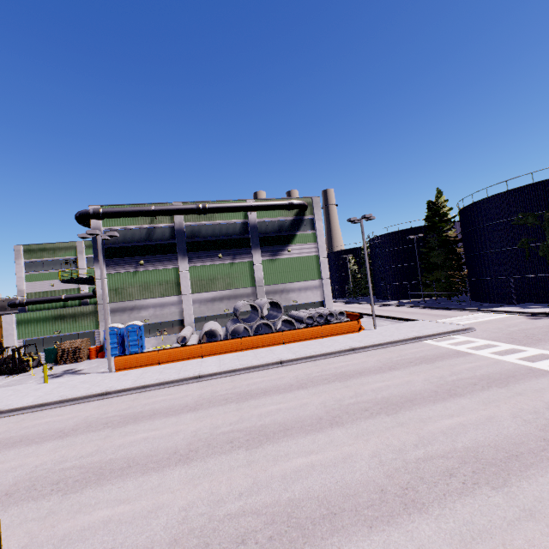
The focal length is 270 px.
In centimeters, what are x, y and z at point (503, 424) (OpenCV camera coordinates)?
(696, 455, 835)

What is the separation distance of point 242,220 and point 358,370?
2168 centimetres

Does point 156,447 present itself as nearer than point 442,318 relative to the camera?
Yes

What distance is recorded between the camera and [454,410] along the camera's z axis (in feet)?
31.1

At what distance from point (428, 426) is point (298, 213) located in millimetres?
27069

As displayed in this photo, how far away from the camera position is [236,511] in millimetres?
6195

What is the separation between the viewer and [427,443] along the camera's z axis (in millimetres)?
7824

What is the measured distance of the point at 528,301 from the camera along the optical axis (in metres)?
28.5

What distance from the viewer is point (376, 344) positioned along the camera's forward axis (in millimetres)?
18844

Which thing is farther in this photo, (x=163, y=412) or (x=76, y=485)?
(x=163, y=412)

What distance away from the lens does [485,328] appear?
812 inches

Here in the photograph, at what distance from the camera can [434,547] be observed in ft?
16.0

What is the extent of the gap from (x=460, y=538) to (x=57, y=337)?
32.7 metres

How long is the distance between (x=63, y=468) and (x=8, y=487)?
128cm

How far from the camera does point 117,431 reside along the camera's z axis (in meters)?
10.8

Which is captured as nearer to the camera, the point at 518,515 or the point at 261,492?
the point at 518,515

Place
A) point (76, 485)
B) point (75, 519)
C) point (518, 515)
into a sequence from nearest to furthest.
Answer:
point (518, 515), point (75, 519), point (76, 485)

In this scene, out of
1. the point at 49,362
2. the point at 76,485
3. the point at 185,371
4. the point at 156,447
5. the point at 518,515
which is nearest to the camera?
the point at 518,515

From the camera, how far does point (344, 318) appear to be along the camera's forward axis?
1056 inches

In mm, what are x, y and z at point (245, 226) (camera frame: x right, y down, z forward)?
(-3291, -5452, 31438)

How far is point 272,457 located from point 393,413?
15.1 feet

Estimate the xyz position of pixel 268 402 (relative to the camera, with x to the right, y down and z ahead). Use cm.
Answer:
(-24, 554, 1186)

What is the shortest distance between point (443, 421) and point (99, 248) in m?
21.9
